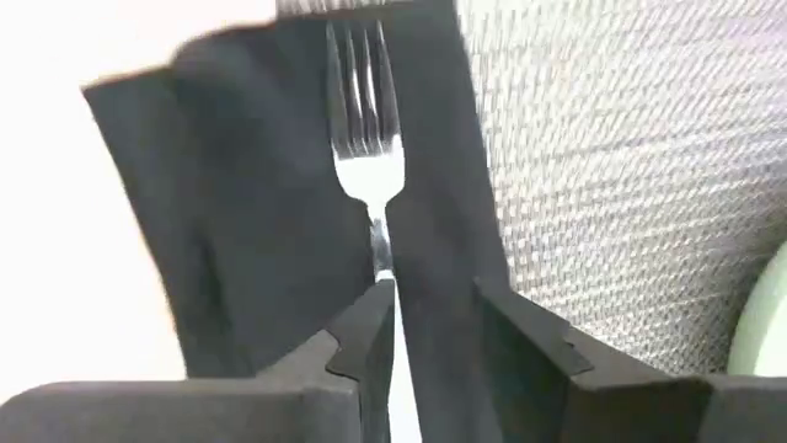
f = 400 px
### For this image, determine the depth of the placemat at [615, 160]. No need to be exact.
169 mm

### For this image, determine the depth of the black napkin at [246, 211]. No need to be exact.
145 mm

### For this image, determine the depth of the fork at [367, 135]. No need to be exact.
144 mm

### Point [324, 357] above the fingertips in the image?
no

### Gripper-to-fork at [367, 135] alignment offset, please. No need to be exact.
21 mm to the left, 37 mm up

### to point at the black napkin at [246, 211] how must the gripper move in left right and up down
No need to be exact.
65 mm to the left, 11 mm up

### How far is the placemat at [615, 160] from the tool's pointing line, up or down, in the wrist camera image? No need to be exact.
24 mm up

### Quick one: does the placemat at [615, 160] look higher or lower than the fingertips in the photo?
higher

